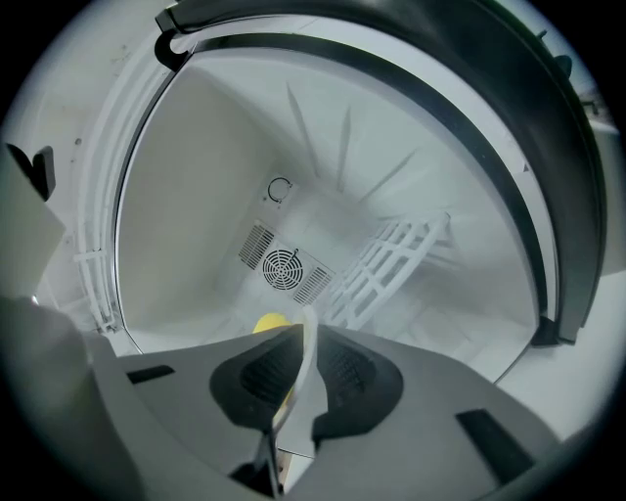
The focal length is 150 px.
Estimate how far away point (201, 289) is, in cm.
29.2
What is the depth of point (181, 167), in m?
0.117
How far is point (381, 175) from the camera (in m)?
0.101
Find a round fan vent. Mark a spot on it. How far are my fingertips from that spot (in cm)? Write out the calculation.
Where the fingertips would meet: at (298, 321), depth ≈ 10.7 cm
Round fan vent: at (281, 265), depth ≈ 28.1 cm
Forward = object depth − fingertip depth = 28.1 − 10.7 = 17.4 cm
Right of the fingertips ≈ -4.5 cm
Down from the fingertips ≈ -2.6 cm
Distance = √(forward² + right² + down²) = √(17.4² + (-4.5)² + (-2.6)²) = 18.2 cm
